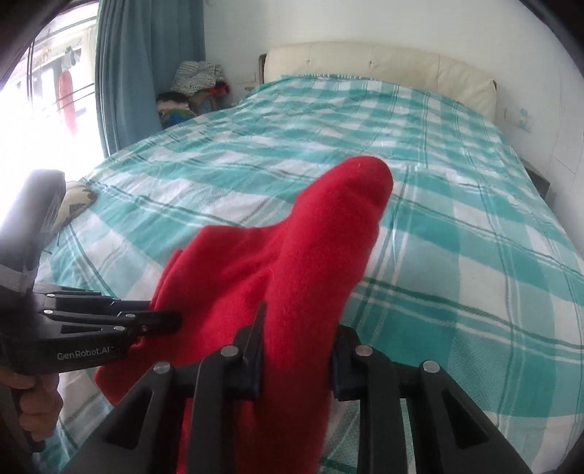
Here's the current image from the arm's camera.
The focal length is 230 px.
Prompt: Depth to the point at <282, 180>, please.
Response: The point at <282, 180> appears at a camera distance of 14.7 inches.

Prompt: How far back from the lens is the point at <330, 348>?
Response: The z-distance from the camera to the point at <330, 348> is 3.2 inches.

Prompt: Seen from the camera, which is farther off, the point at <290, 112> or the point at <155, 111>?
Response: Looking at the point at <290, 112> and the point at <155, 111>, the one further back is the point at <155, 111>.

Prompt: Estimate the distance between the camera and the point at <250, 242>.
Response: The estimated depth of the point at <250, 242> from the camera is 7.6 inches.

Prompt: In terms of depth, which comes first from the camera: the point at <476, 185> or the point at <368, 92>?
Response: Of the point at <368, 92> and the point at <476, 185>, the one nearer the lens is the point at <476, 185>.

